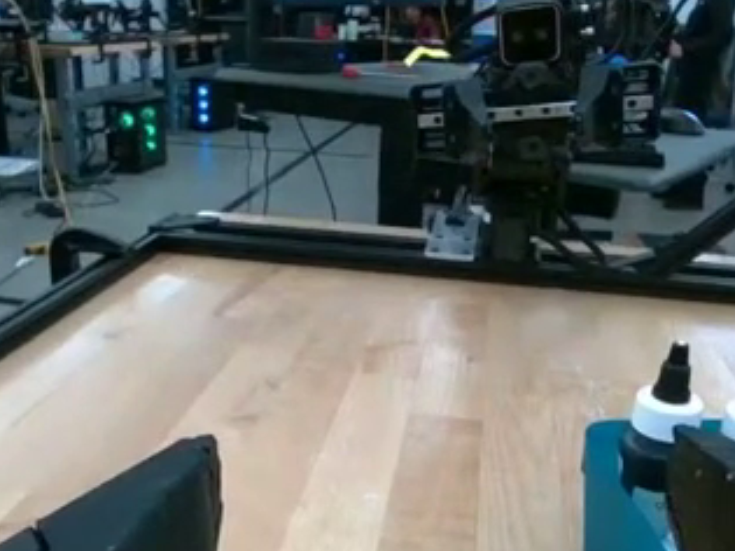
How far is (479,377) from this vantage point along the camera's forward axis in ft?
1.79

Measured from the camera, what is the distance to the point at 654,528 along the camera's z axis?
0.944ft

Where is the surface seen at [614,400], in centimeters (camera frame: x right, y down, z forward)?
(17.2, 8.8, 52.2)

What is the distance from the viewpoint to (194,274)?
0.74 m

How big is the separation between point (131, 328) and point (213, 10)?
4.37 meters

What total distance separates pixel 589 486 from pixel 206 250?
543 millimetres

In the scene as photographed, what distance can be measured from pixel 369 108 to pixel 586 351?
0.69 m

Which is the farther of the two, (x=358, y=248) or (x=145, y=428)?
(x=358, y=248)

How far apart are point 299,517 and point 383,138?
0.88 m

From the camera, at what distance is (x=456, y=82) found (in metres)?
0.56

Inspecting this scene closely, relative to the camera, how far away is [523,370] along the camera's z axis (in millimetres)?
562

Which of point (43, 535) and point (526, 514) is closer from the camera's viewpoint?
point (43, 535)

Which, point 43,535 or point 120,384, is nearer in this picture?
point 43,535

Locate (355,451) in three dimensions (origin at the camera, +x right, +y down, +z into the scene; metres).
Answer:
(-0.007, 0.105, 0.443)

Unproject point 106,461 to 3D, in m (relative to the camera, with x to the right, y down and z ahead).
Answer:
(-0.148, 0.105, 0.421)

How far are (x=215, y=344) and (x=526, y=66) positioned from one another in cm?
31.5

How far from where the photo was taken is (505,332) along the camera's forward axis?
2.069ft

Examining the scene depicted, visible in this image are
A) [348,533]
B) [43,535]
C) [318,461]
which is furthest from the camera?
[318,461]

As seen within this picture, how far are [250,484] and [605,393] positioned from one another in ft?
0.87

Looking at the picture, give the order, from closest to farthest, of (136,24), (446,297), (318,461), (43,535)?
(43,535)
(318,461)
(446,297)
(136,24)

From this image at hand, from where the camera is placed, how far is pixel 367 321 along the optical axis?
0.64m

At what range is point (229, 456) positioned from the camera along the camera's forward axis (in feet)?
1.41

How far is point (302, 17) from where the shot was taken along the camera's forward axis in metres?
1.36
